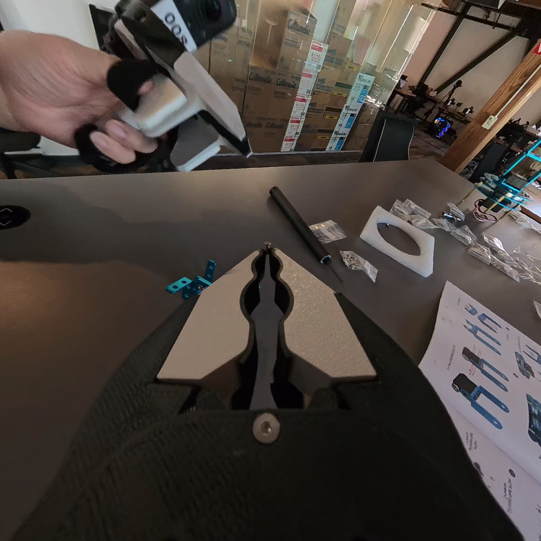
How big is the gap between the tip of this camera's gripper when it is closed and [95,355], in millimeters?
148

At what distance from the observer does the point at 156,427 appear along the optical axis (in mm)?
51

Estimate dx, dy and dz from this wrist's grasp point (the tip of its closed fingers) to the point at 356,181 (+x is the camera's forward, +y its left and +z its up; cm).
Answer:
(36.1, -19.7, 18.8)

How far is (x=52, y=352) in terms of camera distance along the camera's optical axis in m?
0.16

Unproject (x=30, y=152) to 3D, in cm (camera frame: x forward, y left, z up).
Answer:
(164.0, 173.7, 85.2)

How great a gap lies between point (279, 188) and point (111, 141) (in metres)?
0.26

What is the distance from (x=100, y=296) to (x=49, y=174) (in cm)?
213.2

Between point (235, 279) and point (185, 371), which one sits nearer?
point (185, 371)

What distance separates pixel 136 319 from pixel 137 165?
0.14 meters

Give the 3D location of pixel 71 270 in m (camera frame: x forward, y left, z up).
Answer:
(0.201, 0.177, 0.000)

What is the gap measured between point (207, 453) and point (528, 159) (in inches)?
33.51

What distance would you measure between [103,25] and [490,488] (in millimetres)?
2346

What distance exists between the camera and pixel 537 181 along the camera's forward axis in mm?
2979

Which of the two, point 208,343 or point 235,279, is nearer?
point 208,343

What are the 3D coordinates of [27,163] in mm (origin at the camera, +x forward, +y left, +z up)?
(1567, 1677, 740)

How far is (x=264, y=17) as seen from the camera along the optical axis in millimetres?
1966

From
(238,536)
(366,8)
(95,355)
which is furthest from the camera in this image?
(366,8)

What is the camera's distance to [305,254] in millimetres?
304

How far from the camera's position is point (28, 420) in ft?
0.45

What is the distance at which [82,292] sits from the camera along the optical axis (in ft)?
0.63

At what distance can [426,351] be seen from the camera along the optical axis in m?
0.24

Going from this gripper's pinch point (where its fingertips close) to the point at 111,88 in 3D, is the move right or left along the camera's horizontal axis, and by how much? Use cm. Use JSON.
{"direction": "left", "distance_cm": 10.6}

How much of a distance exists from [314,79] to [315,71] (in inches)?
3.26

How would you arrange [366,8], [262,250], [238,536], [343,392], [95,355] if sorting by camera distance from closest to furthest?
[238,536] < [343,392] < [262,250] < [95,355] < [366,8]

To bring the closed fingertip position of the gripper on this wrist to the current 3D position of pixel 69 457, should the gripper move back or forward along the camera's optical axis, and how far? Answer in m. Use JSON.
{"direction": "back", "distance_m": 0.104}

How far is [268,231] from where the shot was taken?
1.029 feet
